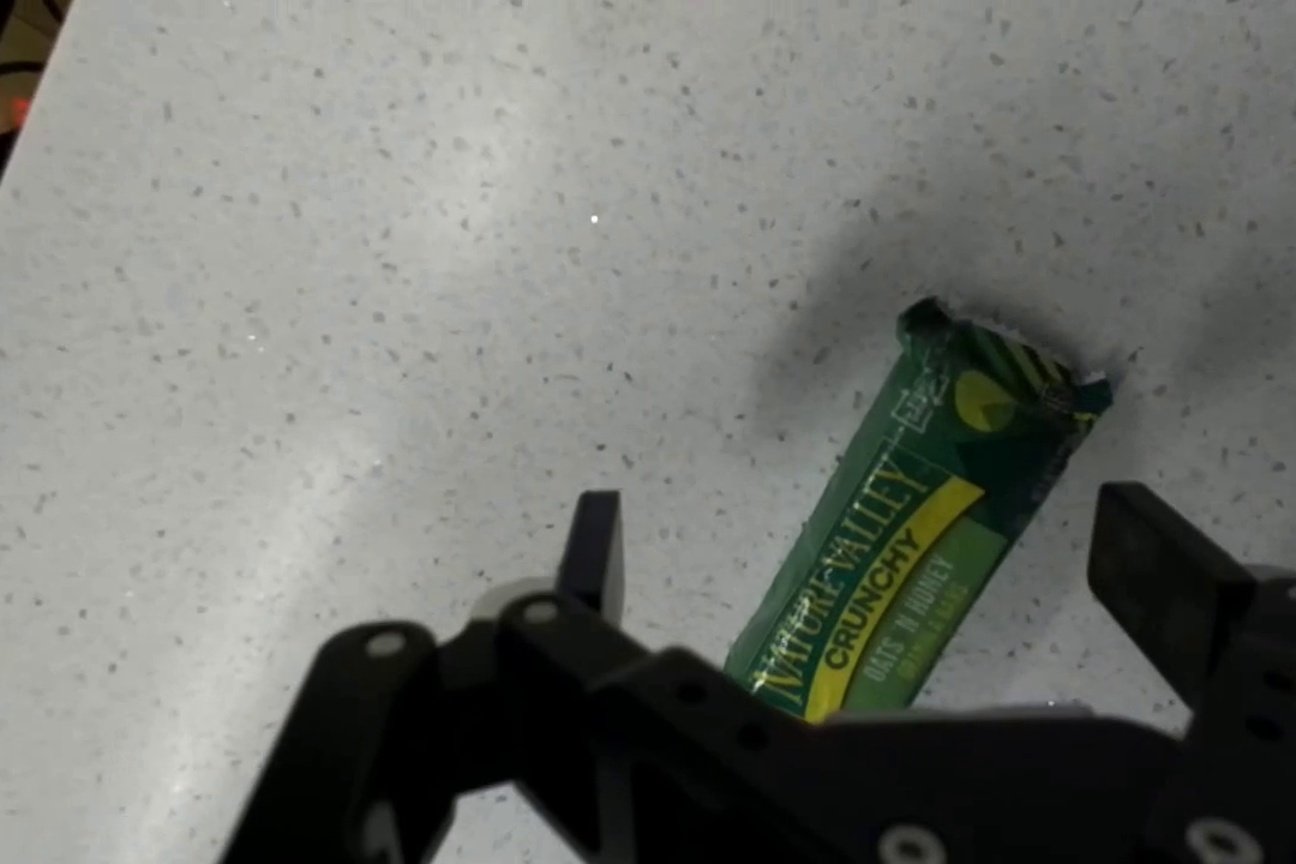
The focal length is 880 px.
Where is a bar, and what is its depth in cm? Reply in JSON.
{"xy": [901, 527], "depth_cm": 18.7}
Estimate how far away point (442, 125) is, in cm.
19.7
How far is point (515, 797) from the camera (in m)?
0.233
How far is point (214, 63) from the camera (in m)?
0.195
